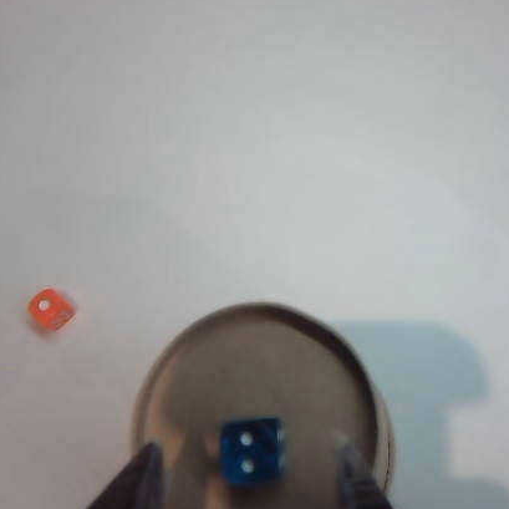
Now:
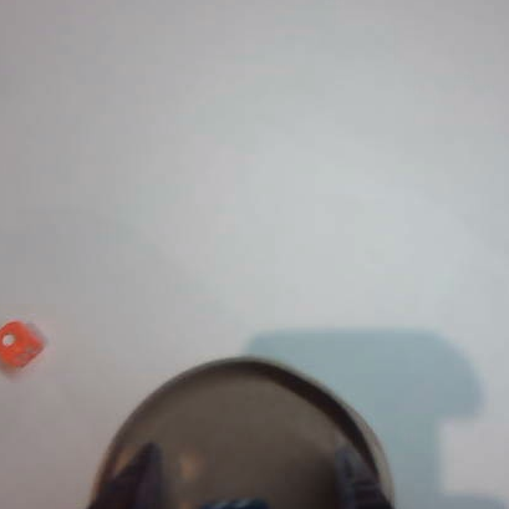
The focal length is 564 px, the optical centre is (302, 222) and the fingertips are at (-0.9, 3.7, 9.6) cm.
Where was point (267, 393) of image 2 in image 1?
[282, 335]
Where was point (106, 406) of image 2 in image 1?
[133, 362]
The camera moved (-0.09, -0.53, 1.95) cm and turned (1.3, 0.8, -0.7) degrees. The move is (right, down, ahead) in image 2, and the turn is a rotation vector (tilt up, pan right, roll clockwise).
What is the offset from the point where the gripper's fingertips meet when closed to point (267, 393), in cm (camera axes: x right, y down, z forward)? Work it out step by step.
Same point in image 1: (282, 335)
Lens distortion: small
With the camera's turn undone = (282, 335) rotated by (-1.3, -0.8, 0.7) degrees = (273, 348)
Parallax in y = 348 - 393 = -45 px
Pixels from centre = 348 - 222 = 126 px
Depth = (focal length × move down - pixels from centre × move ahead) / parallax = (564 × (-0.53) - 126 × 1.95) / (-45) = (-298.92 - 245.7) / (-45) = -544.62 / (-45) = 12.1 cm
Right of the camera = (x - centre x) × depth / focal length = (267 - 302) × 12.1 / 564 = -0.8 cm
Down from the camera = (y - centre y) × depth / focal length = (393 - 222) × 12.1 / 564 = 3.7 cm
Offset = (right, down, depth) - fingertips = (-0.8, 3.7, 12.1) - (-0.9, 3.7, 9.6) = (0.1, 0.0, 2.5) cm
Between the fingers? no
